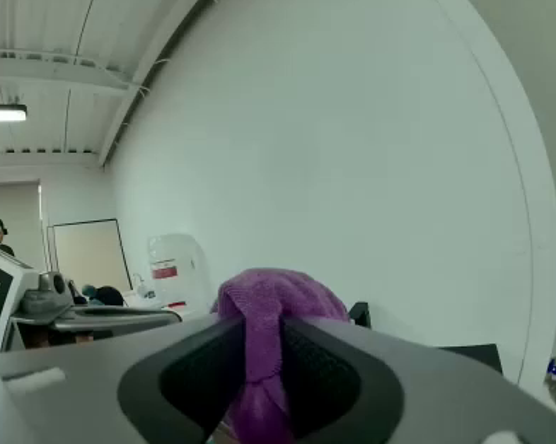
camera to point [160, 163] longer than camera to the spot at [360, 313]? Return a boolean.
True
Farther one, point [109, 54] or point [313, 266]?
Measured from the camera, the farther of point [109, 54] and point [313, 266] is point [109, 54].
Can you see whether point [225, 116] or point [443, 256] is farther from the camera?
Ranking point [225, 116] and point [443, 256] by depth, the farther comes out as point [225, 116].
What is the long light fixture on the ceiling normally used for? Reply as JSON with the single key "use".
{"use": "lighting the room"}
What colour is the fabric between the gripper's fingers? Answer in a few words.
Purple
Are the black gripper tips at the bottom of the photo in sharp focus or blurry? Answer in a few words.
Blurry
